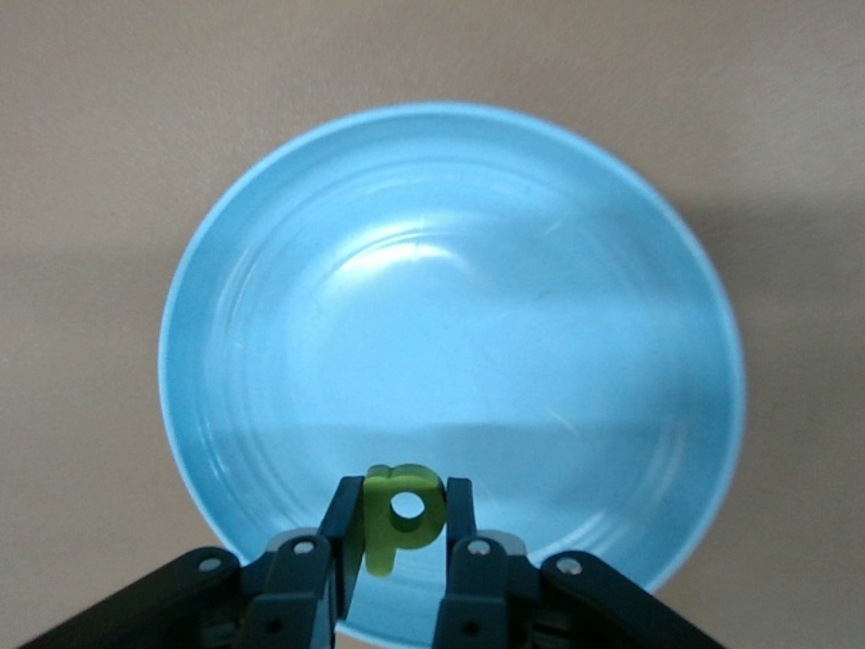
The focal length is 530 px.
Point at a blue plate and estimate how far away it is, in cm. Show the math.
Position in the image: (446, 287)
Endpoints: (164, 318), (741, 359)
Apparent size = sqrt((741 - 164)^2 + (359 - 318)^2) = 578 px
Actual size: about 19.0 cm
Depth = focal length * actual size / apparent size = 530 * 19.0 / 578 = 17.4 cm
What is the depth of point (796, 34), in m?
0.16
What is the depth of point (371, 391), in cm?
20.3
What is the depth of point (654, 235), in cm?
16.0
